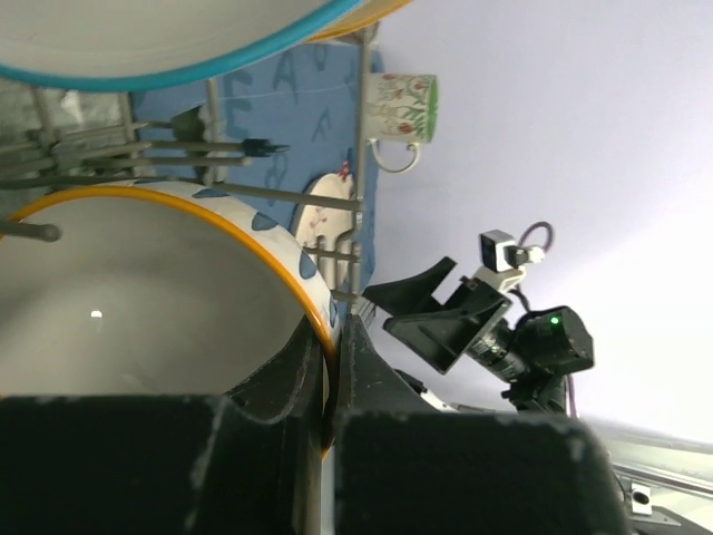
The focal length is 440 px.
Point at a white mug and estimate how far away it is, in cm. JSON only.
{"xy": [402, 100], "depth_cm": 64.4}
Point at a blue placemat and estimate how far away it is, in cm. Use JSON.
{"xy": [293, 99], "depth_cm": 45.7}
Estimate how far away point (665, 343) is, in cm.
81.5
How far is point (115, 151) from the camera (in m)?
0.26
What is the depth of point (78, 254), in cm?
14.3
